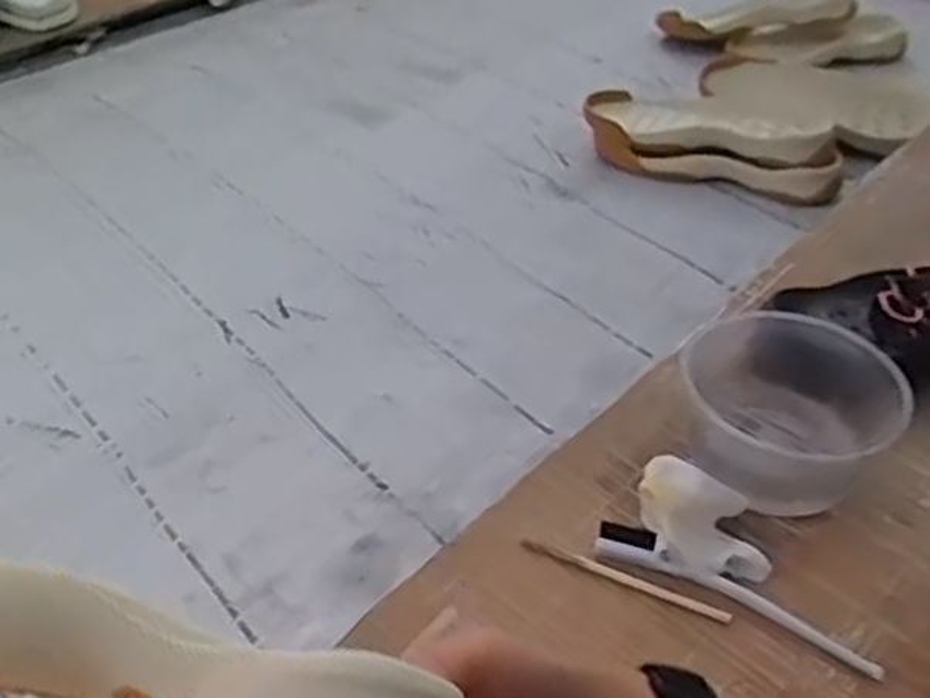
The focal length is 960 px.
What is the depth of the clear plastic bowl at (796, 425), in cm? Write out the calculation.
Edge pixels: (691, 404), (915, 404)
Physical span parallel to the image plane ≈ 14.5 cm
Span in the image = 915 − 691 = 224 px
Distance from the camera = focal length × physical span / span in the image = 960 × 14.5 / 224 = 62.1 cm
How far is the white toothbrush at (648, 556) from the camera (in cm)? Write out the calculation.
Edge pixels: (597, 539), (883, 669)
Physical span parallel to the image plane ≈ 18.1 cm
Span in the image = √((883 − 597)² + (669 − 539)²) = 314 px
Distance from the camera = focal length × physical span / span in the image = 960 × 18.1 / 314 = 55.3 cm
